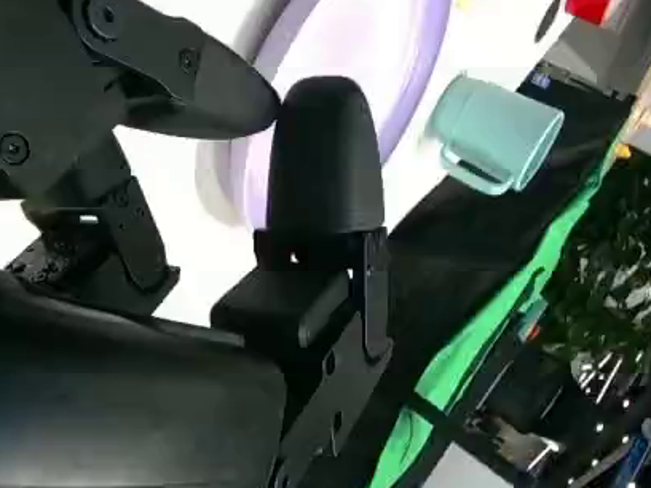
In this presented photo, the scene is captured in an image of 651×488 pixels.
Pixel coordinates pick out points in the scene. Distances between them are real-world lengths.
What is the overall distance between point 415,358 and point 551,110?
0.489 m

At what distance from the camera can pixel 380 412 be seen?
2.948 ft

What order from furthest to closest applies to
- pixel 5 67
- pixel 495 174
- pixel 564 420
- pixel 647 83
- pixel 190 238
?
1. pixel 564 420
2. pixel 647 83
3. pixel 495 174
4. pixel 190 238
5. pixel 5 67

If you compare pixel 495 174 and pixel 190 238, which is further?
pixel 495 174

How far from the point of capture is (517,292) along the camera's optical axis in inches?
43.16

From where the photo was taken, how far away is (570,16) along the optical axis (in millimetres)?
818

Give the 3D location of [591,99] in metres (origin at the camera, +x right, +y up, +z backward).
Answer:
(0.483, 0.264, -1.151)

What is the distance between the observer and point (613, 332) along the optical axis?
4.175 metres

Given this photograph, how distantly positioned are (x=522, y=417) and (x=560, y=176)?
101.73 inches

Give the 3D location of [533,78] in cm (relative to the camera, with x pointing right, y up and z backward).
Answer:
(39.4, 31.4, -119.4)

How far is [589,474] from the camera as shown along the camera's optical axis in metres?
5.265

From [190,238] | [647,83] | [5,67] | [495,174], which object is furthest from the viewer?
[647,83]

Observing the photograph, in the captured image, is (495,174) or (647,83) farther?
(647,83)

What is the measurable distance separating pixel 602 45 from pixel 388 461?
1.739 metres

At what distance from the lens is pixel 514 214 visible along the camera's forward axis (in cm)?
105.1

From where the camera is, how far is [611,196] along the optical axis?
402.5 centimetres

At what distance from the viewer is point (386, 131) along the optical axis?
1.439ft

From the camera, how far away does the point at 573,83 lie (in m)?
1.174

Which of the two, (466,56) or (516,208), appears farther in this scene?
(516,208)

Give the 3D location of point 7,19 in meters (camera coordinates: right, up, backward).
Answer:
(-0.037, 0.026, -0.069)

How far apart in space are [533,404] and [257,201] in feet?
10.631

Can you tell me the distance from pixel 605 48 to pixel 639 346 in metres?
2.750

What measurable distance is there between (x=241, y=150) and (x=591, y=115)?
1000 millimetres
